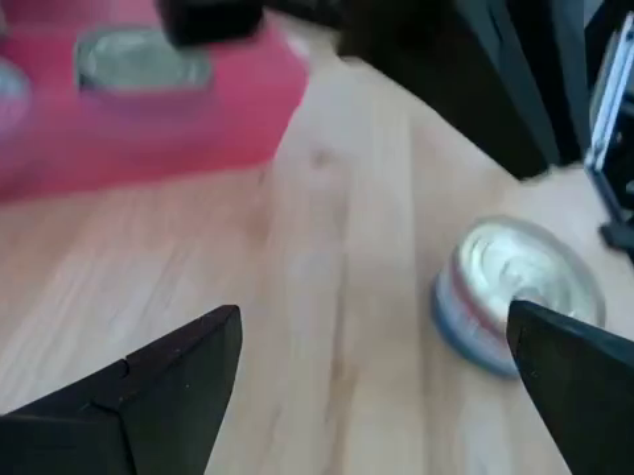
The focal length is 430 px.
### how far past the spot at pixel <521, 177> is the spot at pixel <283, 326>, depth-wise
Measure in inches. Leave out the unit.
3.4

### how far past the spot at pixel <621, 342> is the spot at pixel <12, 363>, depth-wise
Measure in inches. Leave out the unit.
3.9

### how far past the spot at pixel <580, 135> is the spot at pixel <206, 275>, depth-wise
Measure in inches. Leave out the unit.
3.8

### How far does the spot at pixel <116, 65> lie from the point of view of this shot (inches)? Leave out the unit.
9.5

